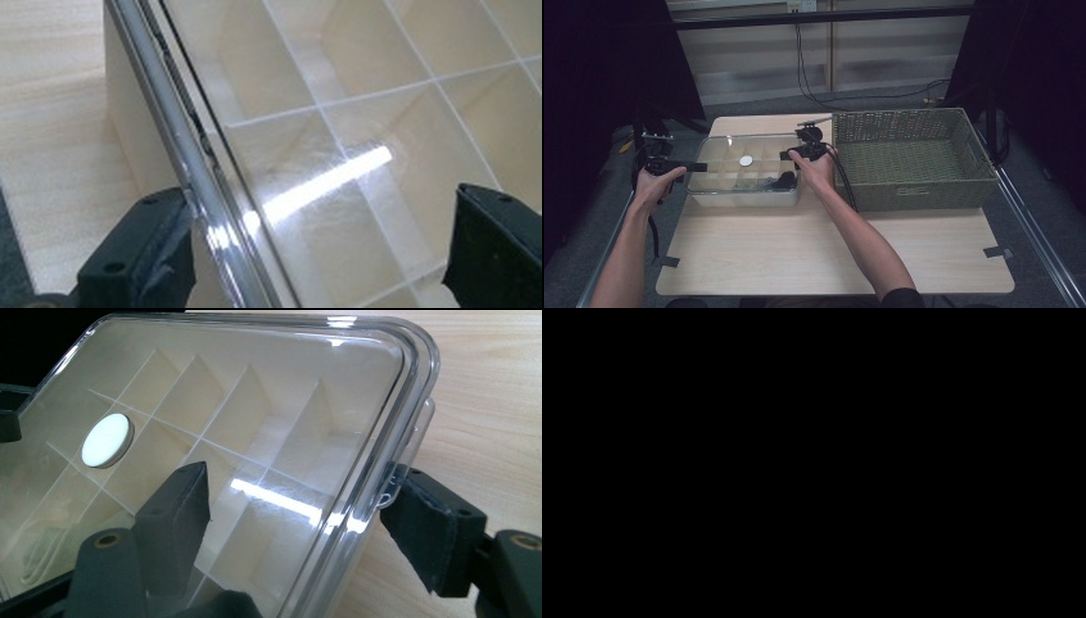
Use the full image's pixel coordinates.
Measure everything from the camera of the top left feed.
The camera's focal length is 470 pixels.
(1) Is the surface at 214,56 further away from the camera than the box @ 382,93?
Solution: Yes
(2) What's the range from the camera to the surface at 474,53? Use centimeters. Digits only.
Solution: 22.8
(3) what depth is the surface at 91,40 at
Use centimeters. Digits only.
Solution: 20.0
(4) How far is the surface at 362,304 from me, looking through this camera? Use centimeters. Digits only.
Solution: 13.0
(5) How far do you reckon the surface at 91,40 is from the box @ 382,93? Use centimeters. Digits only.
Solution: 12.2
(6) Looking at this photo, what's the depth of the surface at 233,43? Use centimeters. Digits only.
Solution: 19.7
